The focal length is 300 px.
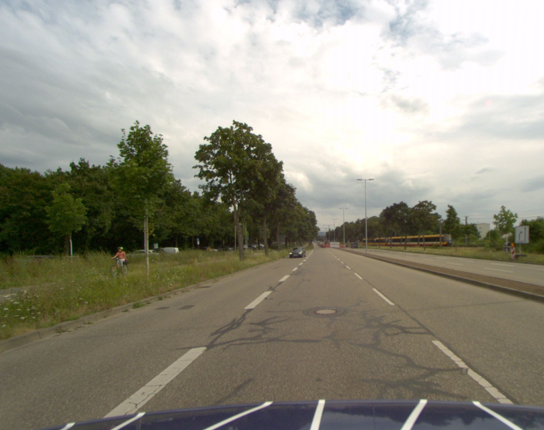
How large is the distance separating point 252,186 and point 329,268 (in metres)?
12.0

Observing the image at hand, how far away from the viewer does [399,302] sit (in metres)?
8.18

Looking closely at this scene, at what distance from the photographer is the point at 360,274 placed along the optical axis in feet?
54.7

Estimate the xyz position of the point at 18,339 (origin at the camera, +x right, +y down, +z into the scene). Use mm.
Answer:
(-4528, 2305, 6138)

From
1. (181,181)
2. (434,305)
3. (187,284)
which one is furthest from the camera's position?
(181,181)

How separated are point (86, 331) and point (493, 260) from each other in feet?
110

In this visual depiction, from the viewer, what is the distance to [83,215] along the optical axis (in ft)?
72.7

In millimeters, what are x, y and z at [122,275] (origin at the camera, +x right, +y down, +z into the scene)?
(-5004, 2152, 11228)

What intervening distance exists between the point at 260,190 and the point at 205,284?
50.4ft

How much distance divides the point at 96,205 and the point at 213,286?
24.4 m

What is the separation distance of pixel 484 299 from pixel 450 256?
114 feet

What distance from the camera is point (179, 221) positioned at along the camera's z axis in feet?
188

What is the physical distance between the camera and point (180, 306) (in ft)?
31.2

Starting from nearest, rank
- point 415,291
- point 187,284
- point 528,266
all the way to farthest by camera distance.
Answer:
point 415,291, point 187,284, point 528,266

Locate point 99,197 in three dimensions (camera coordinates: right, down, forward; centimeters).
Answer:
(-1703, -145, 3458)

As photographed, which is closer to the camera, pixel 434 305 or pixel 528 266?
pixel 434 305

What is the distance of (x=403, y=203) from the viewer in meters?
62.5

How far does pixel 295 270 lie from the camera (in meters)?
20.3

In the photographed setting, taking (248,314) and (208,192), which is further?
(208,192)

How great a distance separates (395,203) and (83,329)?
6485cm

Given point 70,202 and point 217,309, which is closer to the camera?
point 217,309

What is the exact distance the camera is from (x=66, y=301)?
26.5 ft

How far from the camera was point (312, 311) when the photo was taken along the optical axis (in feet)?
24.5
